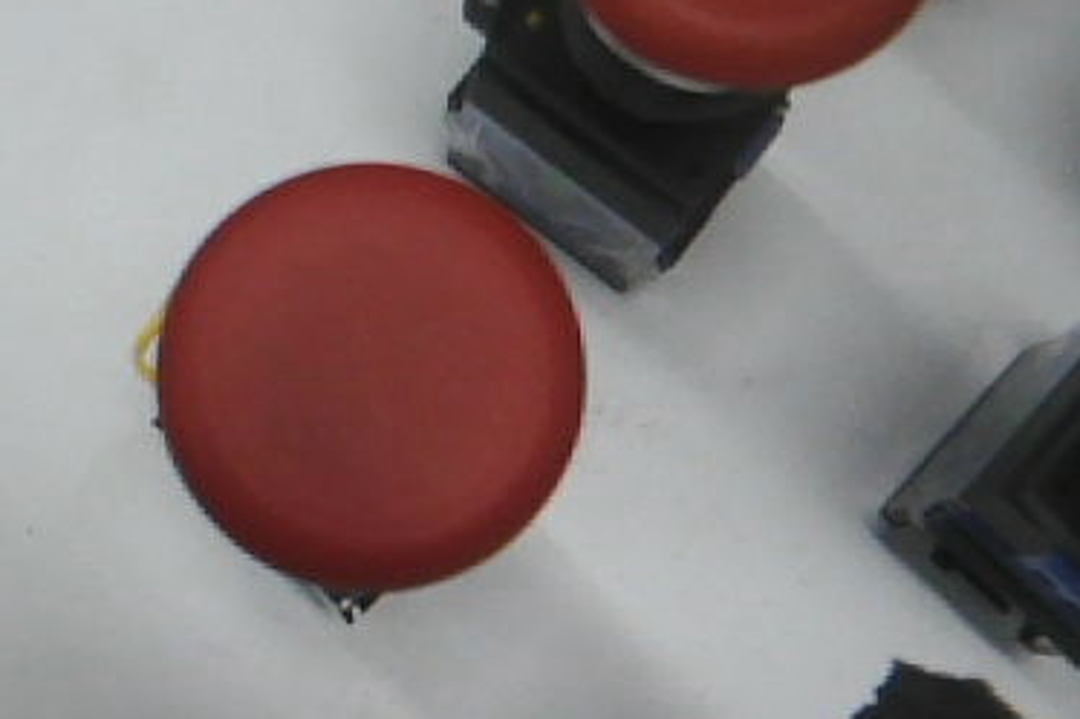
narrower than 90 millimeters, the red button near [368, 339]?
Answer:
Yes.
